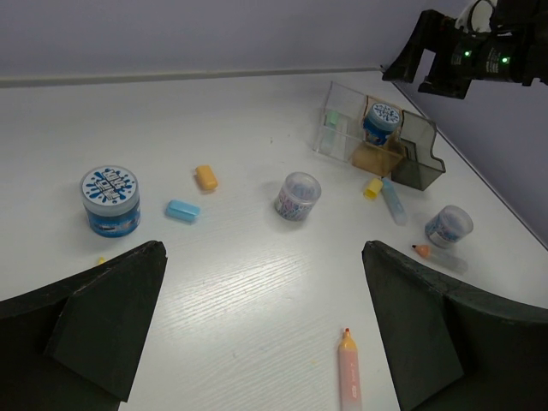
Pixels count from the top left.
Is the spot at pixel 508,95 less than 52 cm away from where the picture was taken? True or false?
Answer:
false
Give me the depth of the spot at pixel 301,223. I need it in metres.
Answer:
approx. 0.527 m
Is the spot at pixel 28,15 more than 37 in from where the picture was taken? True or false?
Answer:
false
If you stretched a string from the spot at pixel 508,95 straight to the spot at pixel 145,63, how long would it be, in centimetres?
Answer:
approx. 75.5 cm
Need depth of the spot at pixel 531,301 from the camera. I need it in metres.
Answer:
approx. 0.576 m
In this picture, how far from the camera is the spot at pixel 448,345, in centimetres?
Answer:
approx. 7.8 cm
